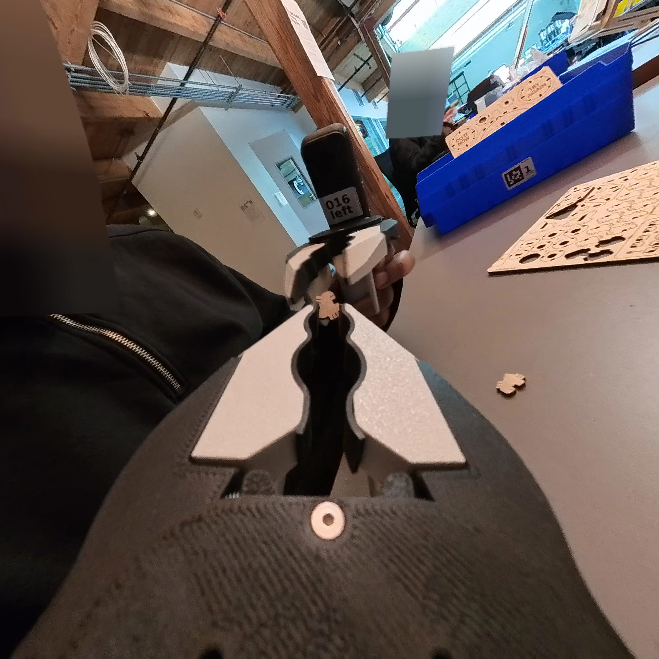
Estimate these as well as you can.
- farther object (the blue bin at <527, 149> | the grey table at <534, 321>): The blue bin
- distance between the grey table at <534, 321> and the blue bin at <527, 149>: 35.6 centimeters
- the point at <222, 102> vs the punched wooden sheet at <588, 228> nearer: The punched wooden sheet at <588, 228>
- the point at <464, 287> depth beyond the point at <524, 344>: 11.7 centimeters
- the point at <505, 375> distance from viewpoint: 18.3 centimeters
